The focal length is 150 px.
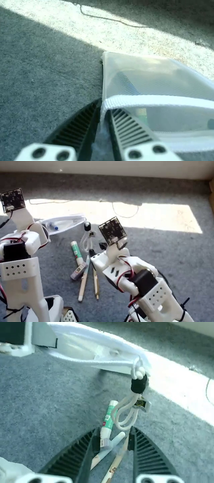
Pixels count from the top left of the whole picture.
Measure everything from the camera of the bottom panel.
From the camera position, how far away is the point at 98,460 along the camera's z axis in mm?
258

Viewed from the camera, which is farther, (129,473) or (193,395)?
(193,395)

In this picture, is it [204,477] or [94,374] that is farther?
[94,374]

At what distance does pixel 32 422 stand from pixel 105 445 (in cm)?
17.2

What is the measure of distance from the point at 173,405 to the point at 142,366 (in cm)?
17.3

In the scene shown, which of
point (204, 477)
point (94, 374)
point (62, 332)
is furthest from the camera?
point (94, 374)

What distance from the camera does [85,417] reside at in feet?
1.019

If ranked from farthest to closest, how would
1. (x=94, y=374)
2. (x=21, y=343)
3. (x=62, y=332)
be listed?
1. (x=94, y=374)
2. (x=62, y=332)
3. (x=21, y=343)

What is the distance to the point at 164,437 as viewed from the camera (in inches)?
10.81

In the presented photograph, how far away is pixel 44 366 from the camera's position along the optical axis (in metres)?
0.398

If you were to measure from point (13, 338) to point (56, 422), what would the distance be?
21.7 centimetres

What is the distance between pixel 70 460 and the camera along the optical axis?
0.289 ft

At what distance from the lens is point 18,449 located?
292 mm

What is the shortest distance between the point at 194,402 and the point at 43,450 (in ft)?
1.016

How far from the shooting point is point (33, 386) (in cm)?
36.7

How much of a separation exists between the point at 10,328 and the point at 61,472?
111 millimetres

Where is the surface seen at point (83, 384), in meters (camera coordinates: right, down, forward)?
(-0.065, -0.042, 0.354)

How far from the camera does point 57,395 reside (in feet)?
1.131

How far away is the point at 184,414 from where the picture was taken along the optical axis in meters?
0.294

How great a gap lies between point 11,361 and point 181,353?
1.486 ft

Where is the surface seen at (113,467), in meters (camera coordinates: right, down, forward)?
(0.004, 0.107, 0.251)

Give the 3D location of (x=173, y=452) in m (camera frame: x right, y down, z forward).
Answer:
(0.108, 0.085, 0.261)

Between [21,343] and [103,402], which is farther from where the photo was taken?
[103,402]
